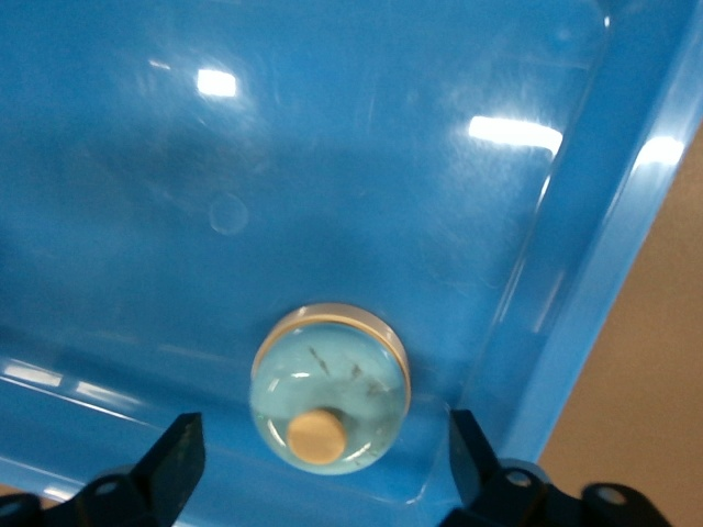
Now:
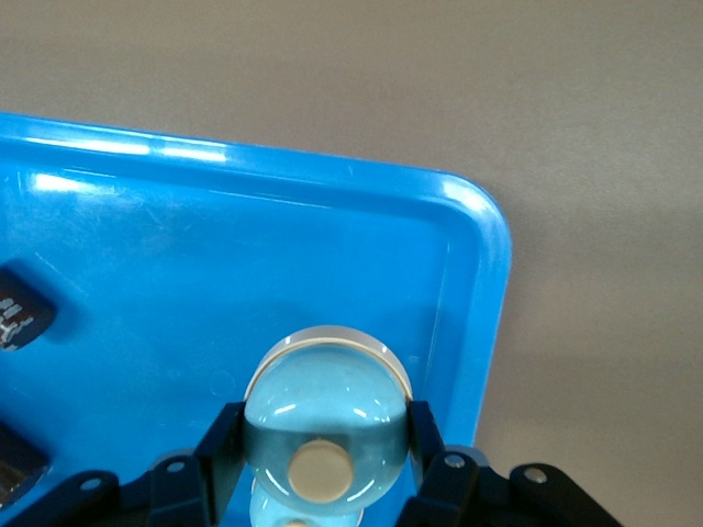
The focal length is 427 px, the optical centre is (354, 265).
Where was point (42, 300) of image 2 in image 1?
out of view
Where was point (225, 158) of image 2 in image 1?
out of view
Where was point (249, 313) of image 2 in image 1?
[285, 112]
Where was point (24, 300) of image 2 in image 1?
out of view
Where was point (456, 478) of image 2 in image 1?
on the gripper
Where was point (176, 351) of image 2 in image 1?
[168, 161]
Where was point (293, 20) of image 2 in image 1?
out of view
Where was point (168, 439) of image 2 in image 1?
[143, 290]
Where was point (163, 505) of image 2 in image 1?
on the gripper
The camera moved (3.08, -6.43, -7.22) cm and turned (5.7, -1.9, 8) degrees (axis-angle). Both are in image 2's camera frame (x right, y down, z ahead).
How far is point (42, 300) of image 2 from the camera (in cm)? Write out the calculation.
In image 1: out of view, so can't triangulate
Depth by eye: about 24.8 cm
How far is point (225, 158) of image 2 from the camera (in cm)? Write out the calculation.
In image 1: out of view, so can't triangulate
Depth by eye: about 19.3 cm
